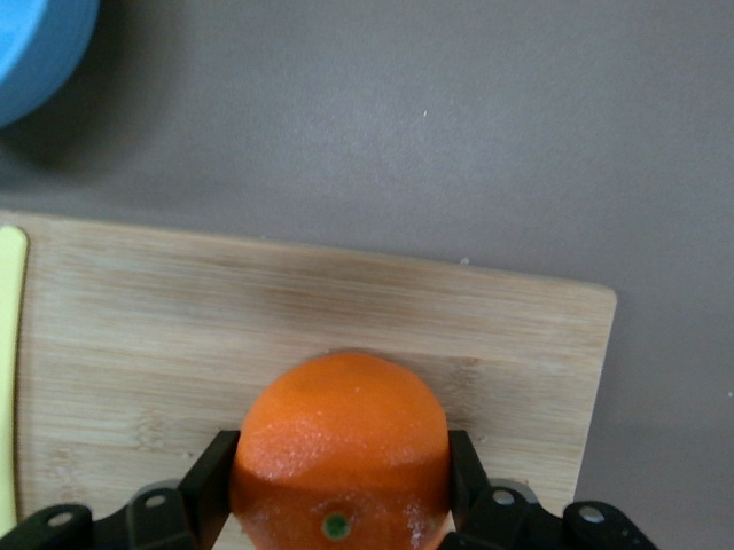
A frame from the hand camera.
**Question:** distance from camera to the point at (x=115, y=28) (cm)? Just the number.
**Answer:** 17.0

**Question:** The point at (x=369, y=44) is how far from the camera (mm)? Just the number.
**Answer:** 174

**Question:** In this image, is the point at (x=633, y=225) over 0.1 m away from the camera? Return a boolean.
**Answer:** True

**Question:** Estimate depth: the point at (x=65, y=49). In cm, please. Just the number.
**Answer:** 13.6

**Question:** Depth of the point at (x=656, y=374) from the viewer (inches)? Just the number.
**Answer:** 7.7

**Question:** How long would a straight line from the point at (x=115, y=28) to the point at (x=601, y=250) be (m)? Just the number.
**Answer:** 0.214

